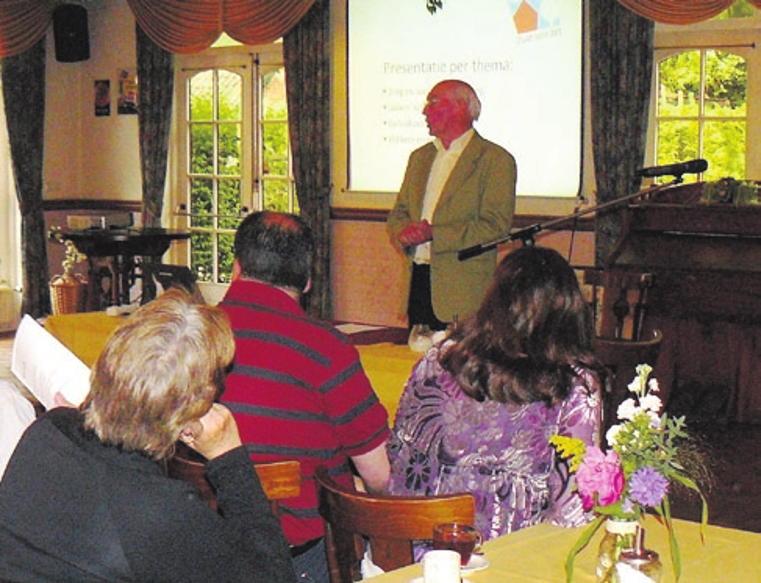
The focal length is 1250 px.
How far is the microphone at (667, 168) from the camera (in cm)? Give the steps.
Edge pixels: (636, 176), (708, 164)
Real size across the line of sight ≈ 31.9 cm
Apparent size = √((708 − 636)² + (176 − 164)²) = 73 px
Depth = focal length × real size ÷ apparent size = 1250 × 31.9 ÷ 73 = 546.2 cm
